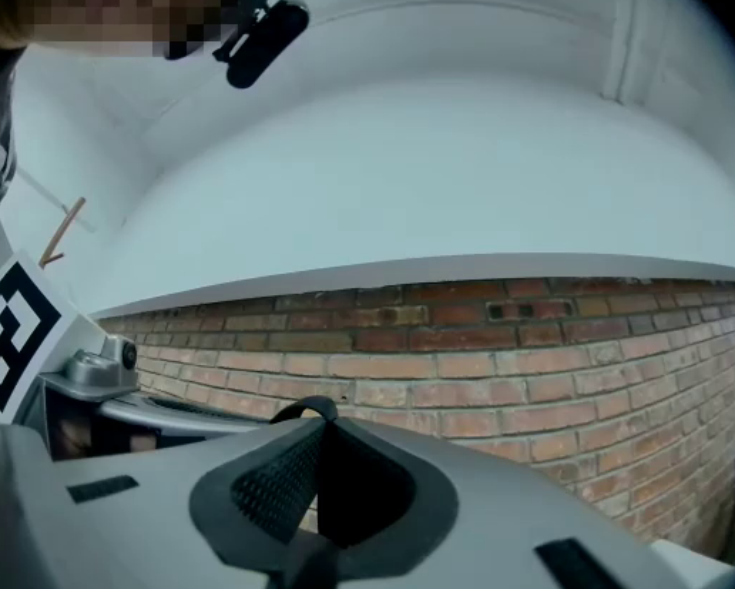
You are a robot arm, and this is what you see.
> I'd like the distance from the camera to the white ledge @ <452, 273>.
roughly 17.3 inches
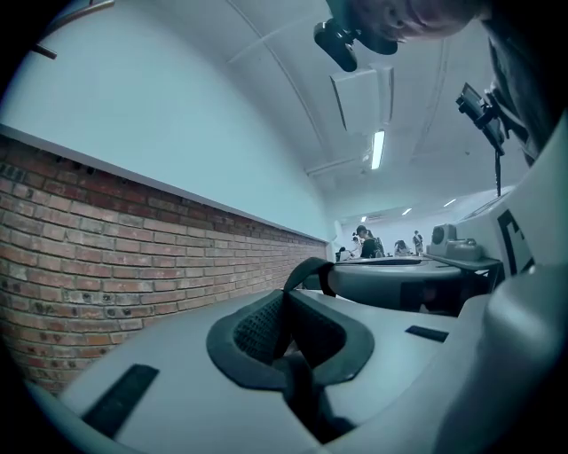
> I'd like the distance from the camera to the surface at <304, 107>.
roughly 60.0 inches
